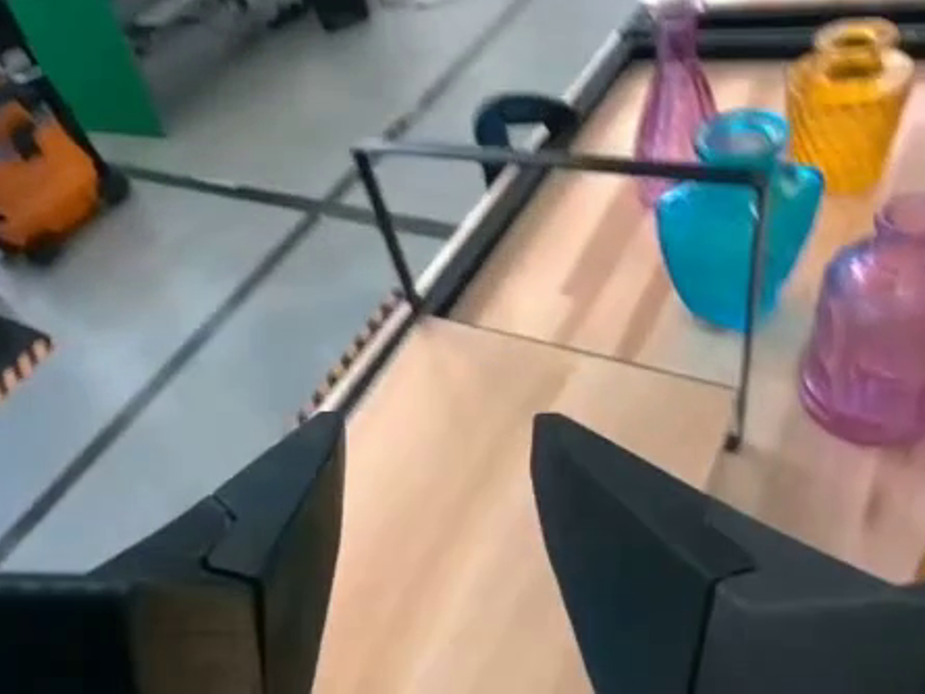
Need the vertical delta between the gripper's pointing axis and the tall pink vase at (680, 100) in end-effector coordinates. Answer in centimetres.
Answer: 4.4 cm up
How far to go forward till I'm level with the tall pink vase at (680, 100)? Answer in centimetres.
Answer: 38.4 cm
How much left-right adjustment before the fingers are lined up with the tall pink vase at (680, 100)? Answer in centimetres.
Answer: 18.8 cm to the right
